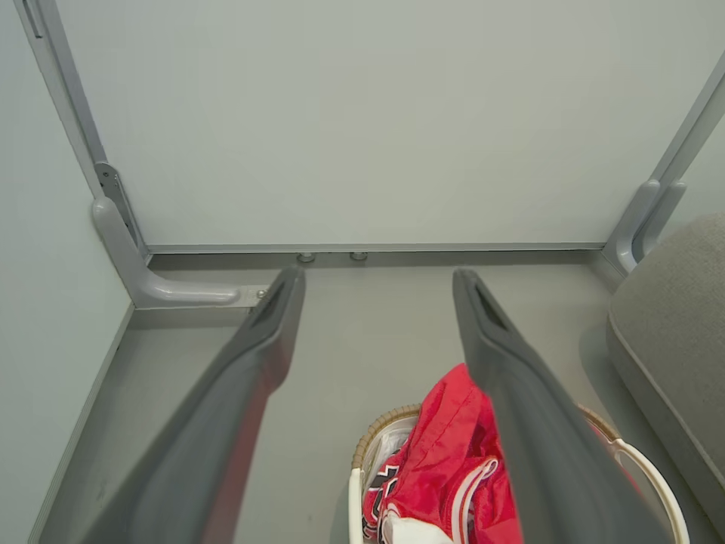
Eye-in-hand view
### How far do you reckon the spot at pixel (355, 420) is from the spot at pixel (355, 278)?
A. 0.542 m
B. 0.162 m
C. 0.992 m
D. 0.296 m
D

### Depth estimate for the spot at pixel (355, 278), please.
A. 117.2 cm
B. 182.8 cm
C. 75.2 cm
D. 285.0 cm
C

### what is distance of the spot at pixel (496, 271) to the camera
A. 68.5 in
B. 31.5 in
B

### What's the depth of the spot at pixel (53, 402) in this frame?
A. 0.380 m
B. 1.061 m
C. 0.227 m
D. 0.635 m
A

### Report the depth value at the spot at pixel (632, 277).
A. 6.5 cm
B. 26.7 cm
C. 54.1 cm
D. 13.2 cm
C

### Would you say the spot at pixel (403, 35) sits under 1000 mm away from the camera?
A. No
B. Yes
B

